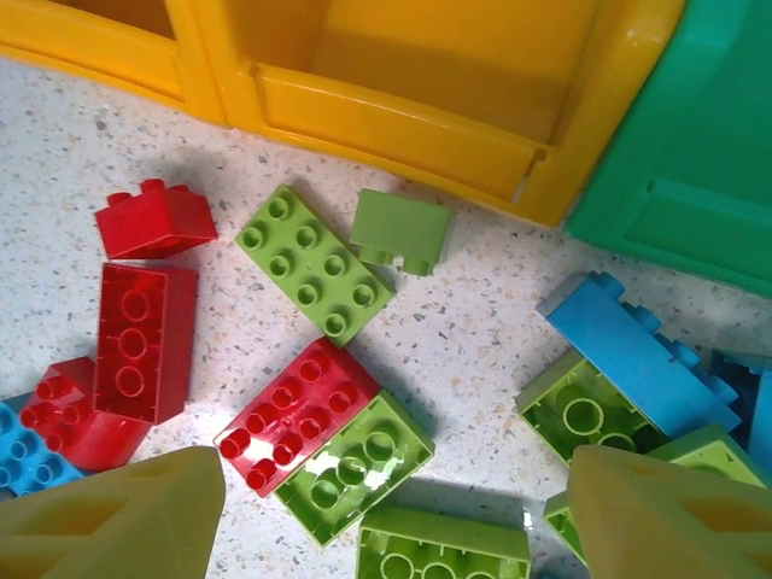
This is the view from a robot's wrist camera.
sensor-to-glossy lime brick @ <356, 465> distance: 193 mm
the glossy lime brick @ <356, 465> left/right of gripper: left
